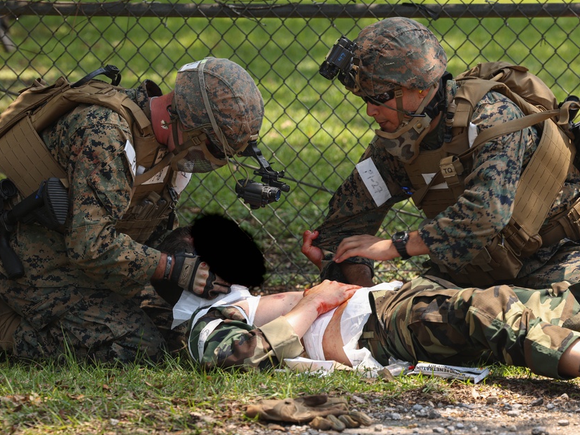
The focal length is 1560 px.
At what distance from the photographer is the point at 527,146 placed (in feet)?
24.6

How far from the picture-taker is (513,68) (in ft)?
26.1

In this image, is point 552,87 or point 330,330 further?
point 552,87

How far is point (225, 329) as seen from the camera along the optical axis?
7.12m

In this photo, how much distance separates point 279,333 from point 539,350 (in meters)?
1.29

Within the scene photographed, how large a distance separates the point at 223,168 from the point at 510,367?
6.96 metres

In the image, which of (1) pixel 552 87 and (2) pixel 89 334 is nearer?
(2) pixel 89 334

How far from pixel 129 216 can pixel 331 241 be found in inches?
50.2

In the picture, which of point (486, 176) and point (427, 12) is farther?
point (427, 12)

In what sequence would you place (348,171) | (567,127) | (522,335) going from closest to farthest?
(522,335) → (567,127) → (348,171)

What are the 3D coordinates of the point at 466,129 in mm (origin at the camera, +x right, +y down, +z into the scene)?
(846, -422, 7452)

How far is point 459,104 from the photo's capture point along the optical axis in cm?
748

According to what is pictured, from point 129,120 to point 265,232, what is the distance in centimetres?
327

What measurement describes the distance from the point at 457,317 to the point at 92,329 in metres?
1.90

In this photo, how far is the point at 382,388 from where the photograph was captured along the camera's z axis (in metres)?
6.51

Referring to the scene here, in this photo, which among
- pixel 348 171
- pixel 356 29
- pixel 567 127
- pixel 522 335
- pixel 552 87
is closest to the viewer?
pixel 522 335

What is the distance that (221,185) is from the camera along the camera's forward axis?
12.8 meters

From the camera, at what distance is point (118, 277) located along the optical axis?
23.9 ft

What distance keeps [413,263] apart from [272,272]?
925 millimetres

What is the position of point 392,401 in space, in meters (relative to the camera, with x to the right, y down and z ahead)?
(0.42, 0.75, 6.31)

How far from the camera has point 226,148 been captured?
283 inches

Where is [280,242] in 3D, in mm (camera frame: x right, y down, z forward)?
(-66, 177, 10939)

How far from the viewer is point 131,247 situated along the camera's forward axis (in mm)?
7224
